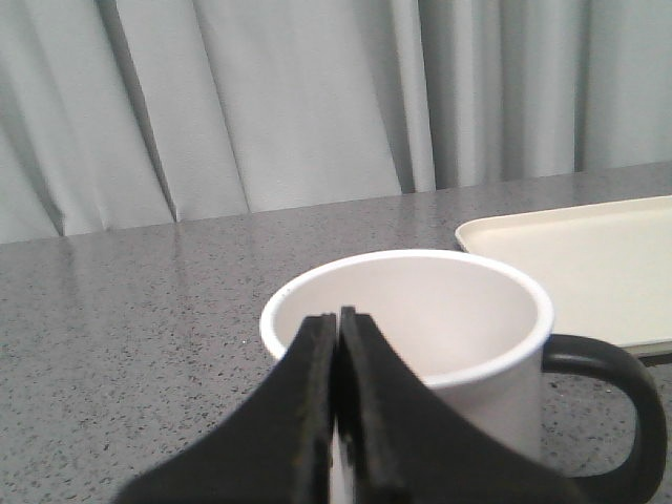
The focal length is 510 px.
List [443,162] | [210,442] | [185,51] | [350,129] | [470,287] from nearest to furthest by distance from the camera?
[210,442], [470,287], [185,51], [350,129], [443,162]

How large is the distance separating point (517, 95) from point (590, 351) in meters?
0.56

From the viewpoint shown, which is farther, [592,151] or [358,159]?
[592,151]

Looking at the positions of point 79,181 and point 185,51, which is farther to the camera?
point 79,181

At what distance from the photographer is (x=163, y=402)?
0.29 meters

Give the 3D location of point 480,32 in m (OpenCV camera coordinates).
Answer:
(0.167, -0.229, 0.605)

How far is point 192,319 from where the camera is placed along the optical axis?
378 mm

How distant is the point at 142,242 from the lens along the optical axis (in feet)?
1.87

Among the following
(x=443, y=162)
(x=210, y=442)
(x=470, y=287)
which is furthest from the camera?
(x=443, y=162)

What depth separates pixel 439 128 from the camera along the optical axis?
0.65 metres

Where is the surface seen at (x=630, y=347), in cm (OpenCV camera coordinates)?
(15.0, 6.0, 26.5)

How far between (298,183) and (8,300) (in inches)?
12.67

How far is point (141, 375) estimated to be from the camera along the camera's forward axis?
31.5 cm

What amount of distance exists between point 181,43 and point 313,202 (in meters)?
0.23

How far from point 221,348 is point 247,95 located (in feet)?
1.18

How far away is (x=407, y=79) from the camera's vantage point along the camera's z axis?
1.978 feet

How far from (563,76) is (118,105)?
51.3 centimetres

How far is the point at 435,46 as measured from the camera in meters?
0.62

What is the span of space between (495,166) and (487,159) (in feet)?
0.07

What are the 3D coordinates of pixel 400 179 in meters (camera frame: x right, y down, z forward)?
(0.081, -0.063, 0.652)

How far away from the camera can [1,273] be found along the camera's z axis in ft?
1.73

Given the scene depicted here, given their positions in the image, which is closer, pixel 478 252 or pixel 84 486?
pixel 84 486

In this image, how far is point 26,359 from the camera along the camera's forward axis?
0.35 meters
